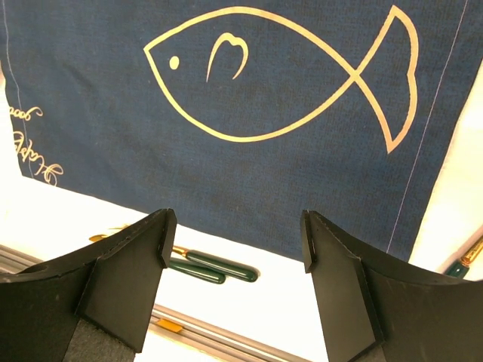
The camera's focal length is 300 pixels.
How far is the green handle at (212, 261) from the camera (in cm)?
33.6
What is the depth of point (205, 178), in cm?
29.2
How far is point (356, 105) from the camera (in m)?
0.22
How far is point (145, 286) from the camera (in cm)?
11.5
